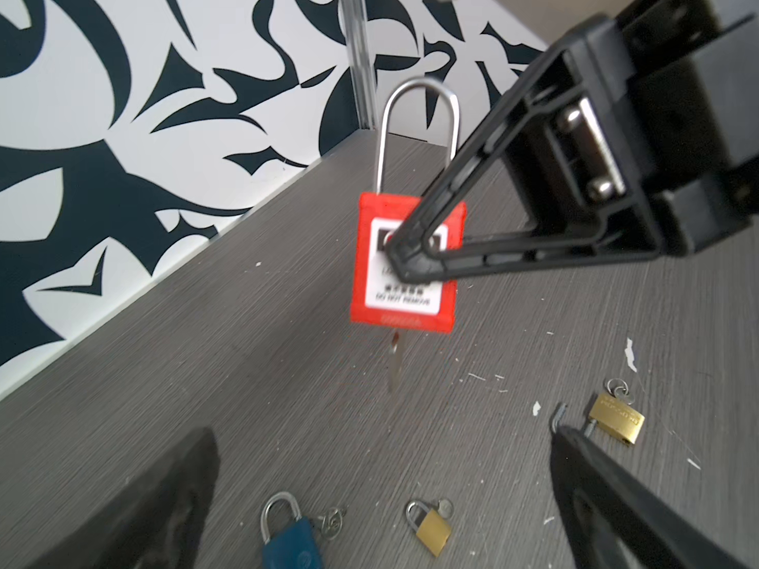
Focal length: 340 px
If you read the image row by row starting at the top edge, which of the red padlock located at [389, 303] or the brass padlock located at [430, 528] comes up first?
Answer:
the red padlock
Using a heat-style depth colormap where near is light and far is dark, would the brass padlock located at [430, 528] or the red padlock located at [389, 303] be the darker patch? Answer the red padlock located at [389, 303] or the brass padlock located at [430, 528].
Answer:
the brass padlock
